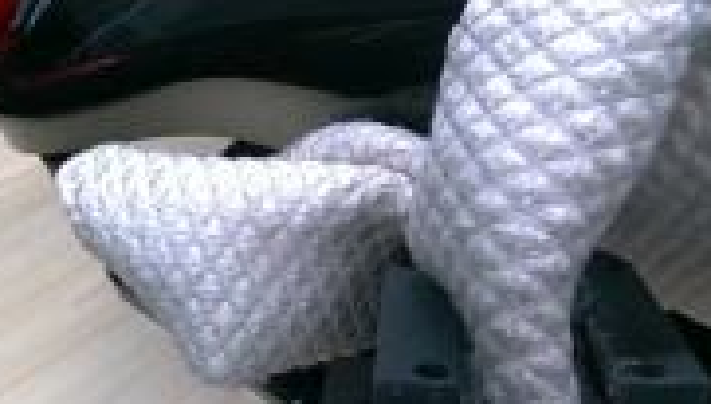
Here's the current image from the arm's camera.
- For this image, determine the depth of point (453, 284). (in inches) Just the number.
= 3.5
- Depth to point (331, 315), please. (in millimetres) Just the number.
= 123
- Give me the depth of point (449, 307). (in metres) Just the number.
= 0.091
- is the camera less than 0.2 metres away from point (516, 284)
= Yes
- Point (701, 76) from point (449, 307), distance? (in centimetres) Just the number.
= 3.7
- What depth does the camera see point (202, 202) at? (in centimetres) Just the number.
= 11.8
